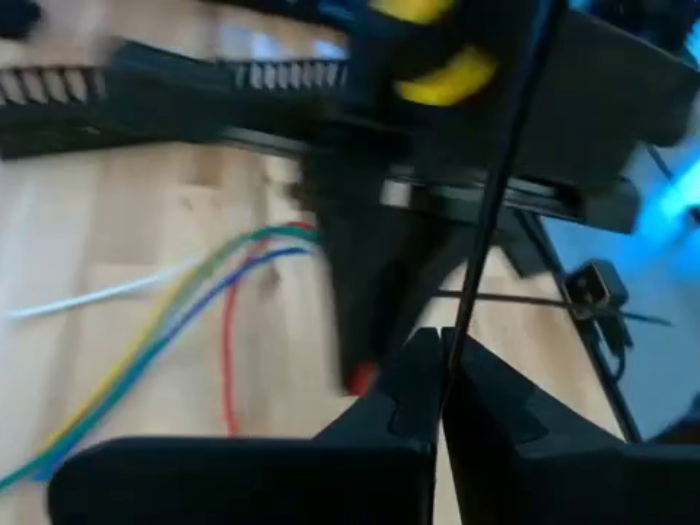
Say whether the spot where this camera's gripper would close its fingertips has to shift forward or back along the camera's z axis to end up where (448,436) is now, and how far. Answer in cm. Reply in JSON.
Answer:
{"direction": "back", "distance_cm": 1.9}

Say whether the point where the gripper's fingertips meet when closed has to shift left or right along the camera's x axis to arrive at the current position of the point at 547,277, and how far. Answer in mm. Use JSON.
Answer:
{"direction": "right", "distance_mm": 179}

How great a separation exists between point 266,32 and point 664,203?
2065 mm

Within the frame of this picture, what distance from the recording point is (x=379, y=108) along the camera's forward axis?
138 millimetres

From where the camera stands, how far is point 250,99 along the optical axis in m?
0.129

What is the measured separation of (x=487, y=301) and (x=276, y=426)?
218mm

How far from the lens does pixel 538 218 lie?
0.508 m

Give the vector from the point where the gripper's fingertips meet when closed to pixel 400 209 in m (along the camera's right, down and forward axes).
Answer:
(-0.004, -0.037, 0.045)

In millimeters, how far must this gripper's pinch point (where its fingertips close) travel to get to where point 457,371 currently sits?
26

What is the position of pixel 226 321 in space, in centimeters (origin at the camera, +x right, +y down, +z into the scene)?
(-8.7, 4.3, 34.9)

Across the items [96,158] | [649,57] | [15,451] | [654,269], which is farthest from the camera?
[654,269]

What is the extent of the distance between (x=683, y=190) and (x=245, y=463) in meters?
2.638

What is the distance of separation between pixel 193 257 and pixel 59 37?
0.288 meters

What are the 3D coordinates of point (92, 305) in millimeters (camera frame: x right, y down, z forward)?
(-171, 29, 333)

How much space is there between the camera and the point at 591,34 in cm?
9.2

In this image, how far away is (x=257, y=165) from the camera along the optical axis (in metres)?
0.449

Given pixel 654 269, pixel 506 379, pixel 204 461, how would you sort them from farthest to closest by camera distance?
pixel 654 269 → pixel 506 379 → pixel 204 461

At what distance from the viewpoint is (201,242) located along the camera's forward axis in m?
0.383

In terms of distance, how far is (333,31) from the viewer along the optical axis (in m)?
0.640

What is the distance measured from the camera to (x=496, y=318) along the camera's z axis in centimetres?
41.2

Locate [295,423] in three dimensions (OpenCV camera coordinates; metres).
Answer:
(-0.035, 0.107, 0.317)

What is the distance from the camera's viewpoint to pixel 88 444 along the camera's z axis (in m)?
0.283

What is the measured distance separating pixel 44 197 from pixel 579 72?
390 mm

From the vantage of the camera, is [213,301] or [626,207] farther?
[213,301]

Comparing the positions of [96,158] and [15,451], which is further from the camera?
[96,158]

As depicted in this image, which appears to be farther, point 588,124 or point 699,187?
point 699,187

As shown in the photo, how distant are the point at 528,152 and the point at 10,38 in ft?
1.731
